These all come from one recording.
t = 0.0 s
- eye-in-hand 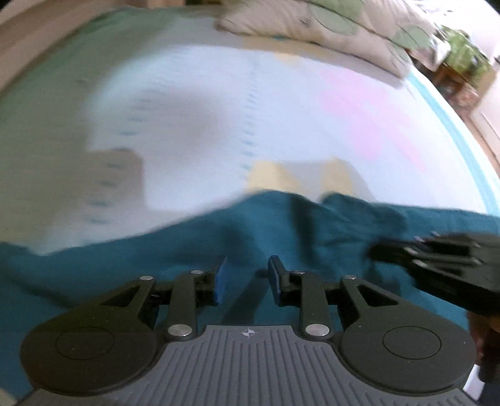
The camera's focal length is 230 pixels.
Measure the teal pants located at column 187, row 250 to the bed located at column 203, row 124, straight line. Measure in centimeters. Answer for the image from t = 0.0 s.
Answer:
18.2 cm
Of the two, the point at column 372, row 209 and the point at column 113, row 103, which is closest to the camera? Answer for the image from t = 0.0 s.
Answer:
The point at column 372, row 209
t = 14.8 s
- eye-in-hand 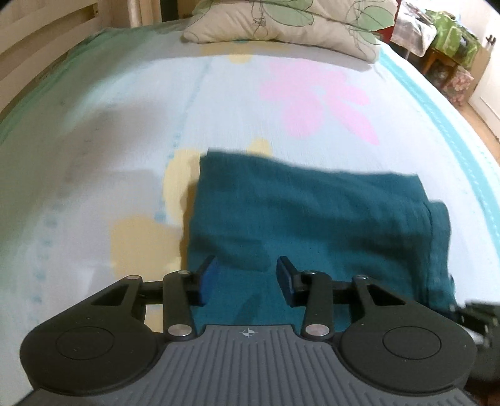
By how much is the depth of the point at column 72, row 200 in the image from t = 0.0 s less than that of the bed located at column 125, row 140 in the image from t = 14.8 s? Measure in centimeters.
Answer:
9.3 cm
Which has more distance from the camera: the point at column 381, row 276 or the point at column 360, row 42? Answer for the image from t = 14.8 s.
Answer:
The point at column 360, row 42
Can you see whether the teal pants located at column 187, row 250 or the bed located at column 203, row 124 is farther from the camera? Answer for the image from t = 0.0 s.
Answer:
The bed
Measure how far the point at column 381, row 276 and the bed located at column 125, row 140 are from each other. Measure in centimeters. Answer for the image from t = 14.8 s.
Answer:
35.7 cm
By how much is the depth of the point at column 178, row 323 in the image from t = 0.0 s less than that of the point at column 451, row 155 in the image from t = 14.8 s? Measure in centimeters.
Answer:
28.1 cm
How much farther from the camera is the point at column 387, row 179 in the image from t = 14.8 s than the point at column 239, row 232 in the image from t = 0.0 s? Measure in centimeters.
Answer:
7.8 cm
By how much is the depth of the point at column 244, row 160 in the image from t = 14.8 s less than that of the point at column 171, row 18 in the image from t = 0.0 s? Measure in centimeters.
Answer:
30.6 cm
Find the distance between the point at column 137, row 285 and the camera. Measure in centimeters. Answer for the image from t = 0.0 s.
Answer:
8.6 cm
